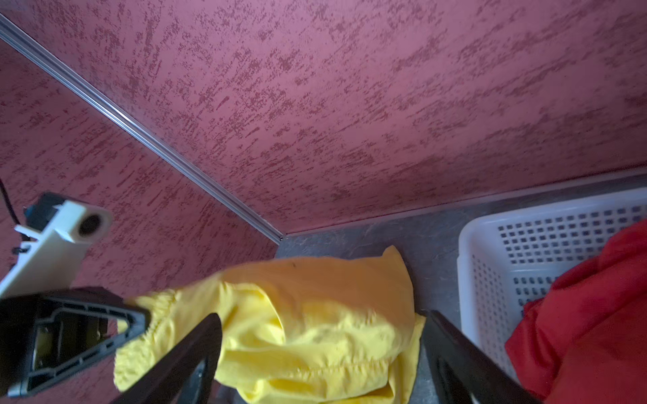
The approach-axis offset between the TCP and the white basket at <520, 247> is 21cm.
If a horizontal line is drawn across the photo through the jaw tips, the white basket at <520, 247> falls above it.
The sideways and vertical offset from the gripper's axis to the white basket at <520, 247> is 31cm to the right and 13cm down.
